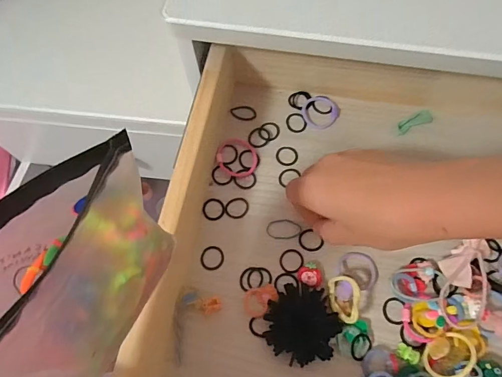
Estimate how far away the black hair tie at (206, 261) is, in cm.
32.3
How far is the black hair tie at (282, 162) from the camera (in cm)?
35.6
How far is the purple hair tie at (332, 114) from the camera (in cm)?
37.3
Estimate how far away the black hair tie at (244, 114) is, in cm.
37.9
